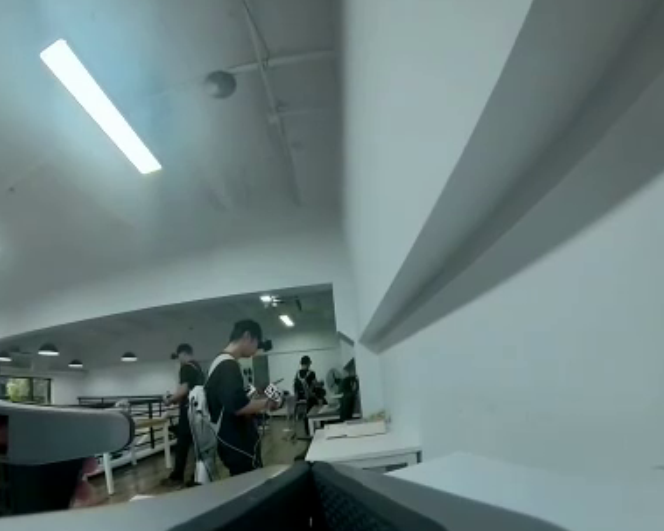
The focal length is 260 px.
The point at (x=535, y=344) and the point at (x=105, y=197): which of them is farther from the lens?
point at (x=105, y=197)
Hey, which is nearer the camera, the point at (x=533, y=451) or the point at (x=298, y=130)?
point at (x=533, y=451)
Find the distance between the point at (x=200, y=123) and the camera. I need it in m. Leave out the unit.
2.16
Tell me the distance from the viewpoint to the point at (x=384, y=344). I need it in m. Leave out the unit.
2.06
